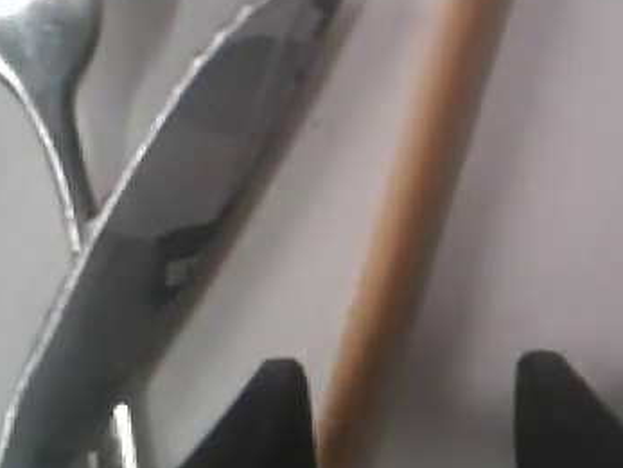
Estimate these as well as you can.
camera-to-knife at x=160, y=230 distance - 13.9 cm
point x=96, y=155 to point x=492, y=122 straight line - 6.4 cm
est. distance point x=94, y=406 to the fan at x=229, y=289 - No fan in this image
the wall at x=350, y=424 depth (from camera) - Not in view
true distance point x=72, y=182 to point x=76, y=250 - 1.1 cm
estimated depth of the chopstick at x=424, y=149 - 13.1 cm
